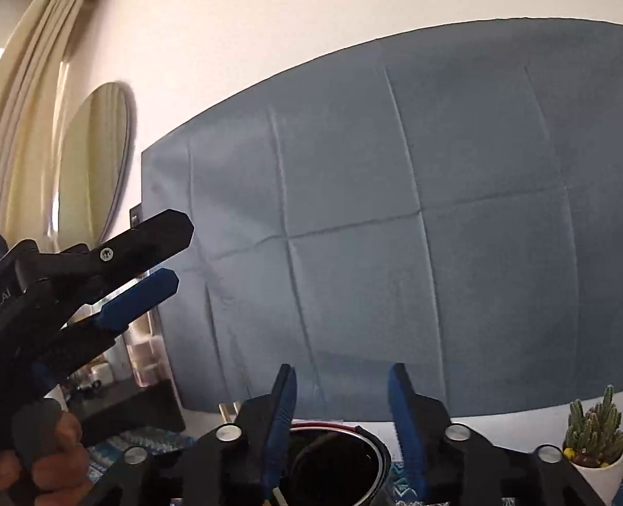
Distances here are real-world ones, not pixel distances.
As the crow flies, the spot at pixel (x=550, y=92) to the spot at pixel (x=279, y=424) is 20.0 inches.
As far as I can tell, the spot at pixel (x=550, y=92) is 12.5 inches from the camera.
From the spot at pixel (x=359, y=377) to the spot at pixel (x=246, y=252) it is 10.8 inches.
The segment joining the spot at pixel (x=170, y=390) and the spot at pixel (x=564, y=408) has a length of 30.8 inches.
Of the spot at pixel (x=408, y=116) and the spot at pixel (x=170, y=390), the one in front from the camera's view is the spot at pixel (x=408, y=116).
